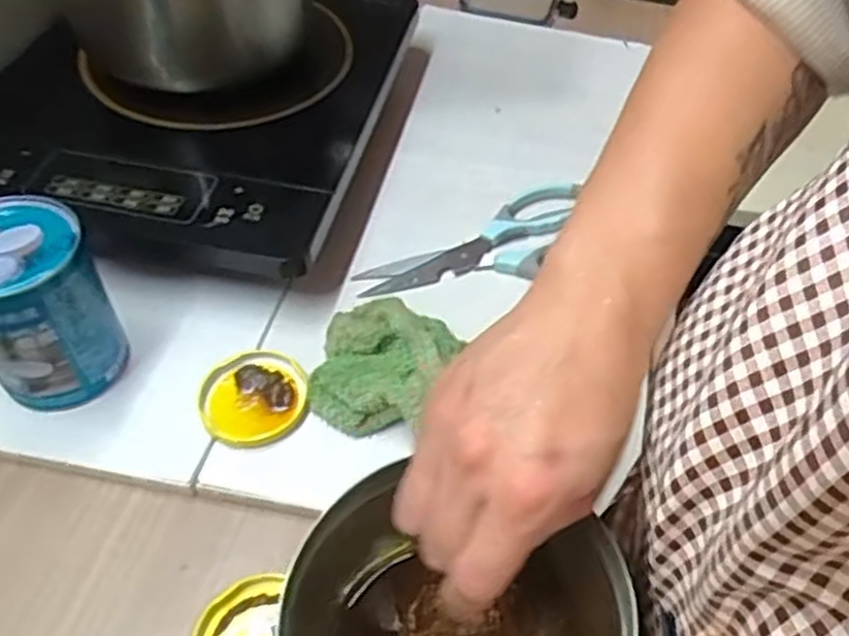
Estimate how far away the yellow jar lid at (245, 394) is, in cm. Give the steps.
Edge pixels: (197, 399), (307, 399)
Actual span ≈ 7.0 cm
Apparent span = 307 − 197 = 110 px
Focal length ≈ 770 px
Distance from the camera = focal length × actual span ÷ apparent span = 770 × 7.0 ÷ 110 = 49.0 cm
